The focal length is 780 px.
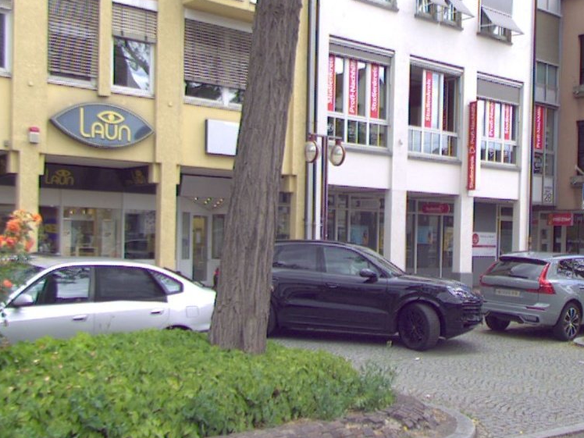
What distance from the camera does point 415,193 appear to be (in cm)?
2642

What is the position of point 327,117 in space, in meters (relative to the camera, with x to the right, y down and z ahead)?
(1.04, -2.72, 21.77)

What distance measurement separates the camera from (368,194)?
26214mm

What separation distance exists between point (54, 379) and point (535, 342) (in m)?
10.5

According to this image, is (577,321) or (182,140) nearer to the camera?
(577,321)

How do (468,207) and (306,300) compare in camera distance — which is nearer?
(306,300)

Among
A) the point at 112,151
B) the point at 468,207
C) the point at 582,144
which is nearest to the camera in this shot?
the point at 112,151

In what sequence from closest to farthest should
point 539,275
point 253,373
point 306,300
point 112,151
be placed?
point 253,373, point 306,300, point 539,275, point 112,151

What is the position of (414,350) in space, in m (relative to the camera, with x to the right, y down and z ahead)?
(2.00, 2.05, 12.33)

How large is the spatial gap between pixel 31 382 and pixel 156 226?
13701 millimetres

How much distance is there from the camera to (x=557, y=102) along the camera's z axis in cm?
2985

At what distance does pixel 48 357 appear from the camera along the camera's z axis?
5837 millimetres

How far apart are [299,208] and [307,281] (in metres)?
8.22

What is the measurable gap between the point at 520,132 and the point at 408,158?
18.5 feet

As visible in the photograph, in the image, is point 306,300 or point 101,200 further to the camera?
point 101,200

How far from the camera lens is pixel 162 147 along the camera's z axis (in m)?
18.8

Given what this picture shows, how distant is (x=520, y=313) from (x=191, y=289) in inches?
281

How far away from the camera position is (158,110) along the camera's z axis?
18784 mm

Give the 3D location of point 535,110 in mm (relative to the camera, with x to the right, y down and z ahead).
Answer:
(8652, -3718, 27058)

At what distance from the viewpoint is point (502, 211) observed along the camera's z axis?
30221mm

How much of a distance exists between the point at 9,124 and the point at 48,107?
3.05ft

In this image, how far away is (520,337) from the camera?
14236mm

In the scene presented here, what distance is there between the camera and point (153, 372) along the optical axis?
5.74 meters
